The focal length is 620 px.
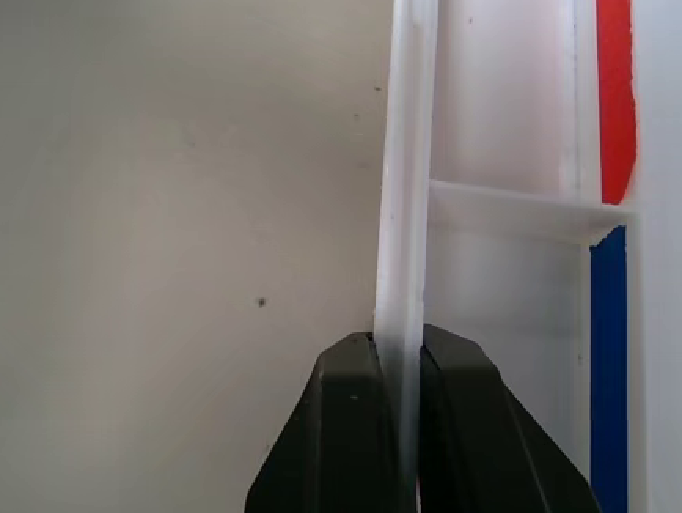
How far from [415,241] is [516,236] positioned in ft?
0.083

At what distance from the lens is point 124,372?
10.4cm

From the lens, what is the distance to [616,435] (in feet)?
0.336

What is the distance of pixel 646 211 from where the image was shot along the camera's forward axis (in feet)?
0.374

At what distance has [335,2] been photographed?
5.21 inches

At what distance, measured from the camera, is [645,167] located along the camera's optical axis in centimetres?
11.7

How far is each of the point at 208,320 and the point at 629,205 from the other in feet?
0.260

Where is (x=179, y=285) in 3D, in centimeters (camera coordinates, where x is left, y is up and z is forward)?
(2.8, -0.5, 10.9)

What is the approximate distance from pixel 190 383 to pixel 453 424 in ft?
0.171

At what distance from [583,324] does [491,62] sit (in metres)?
0.055

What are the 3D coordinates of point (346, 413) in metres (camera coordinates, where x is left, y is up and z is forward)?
(-0.001, -0.017, 0.067)

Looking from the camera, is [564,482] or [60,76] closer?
[564,482]

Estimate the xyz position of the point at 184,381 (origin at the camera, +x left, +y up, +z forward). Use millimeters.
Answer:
(26, -21, 104)

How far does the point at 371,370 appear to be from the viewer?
0.240 ft

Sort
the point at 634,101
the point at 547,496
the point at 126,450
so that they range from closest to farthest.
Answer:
1. the point at 547,496
2. the point at 126,450
3. the point at 634,101

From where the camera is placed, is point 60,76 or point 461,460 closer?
point 461,460

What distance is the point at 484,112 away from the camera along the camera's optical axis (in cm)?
12.1

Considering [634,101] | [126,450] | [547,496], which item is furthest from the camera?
[634,101]

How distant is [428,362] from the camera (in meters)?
0.079

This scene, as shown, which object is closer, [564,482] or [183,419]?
[564,482]

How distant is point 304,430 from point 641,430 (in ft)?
0.216

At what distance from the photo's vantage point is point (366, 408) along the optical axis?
6.7cm

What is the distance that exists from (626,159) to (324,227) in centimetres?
5.8
